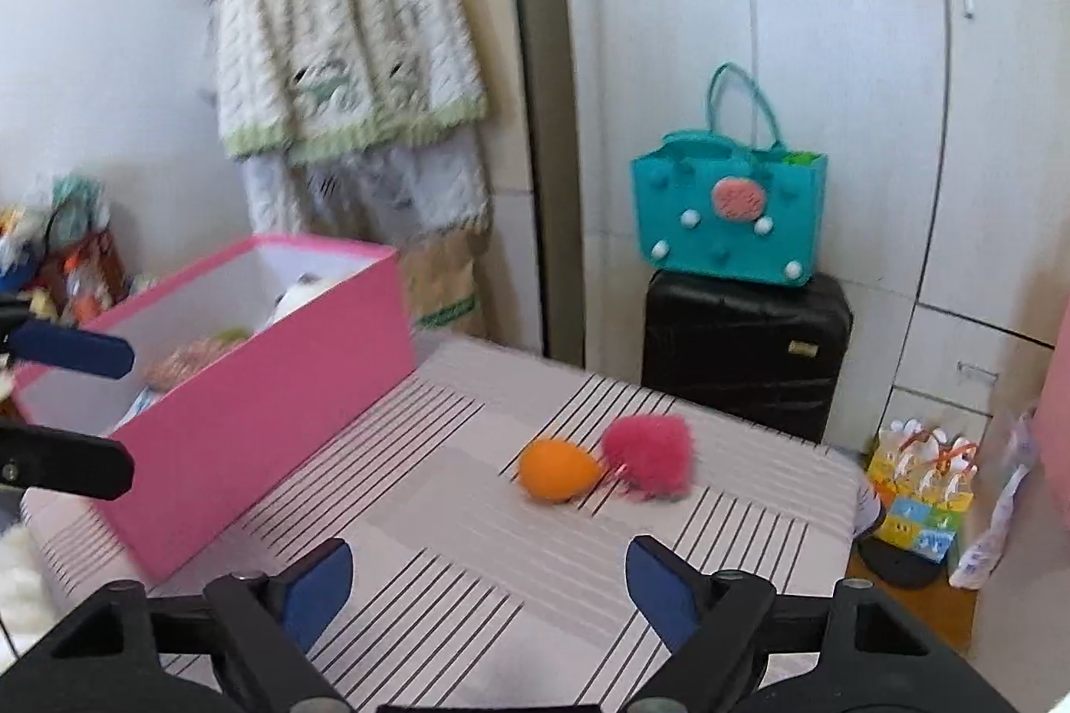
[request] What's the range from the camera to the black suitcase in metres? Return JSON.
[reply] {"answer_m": 0.872}
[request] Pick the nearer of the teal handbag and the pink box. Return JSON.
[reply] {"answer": "pink box"}
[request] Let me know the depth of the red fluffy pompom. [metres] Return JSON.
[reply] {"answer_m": 0.342}
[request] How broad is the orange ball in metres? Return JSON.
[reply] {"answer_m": 0.051}
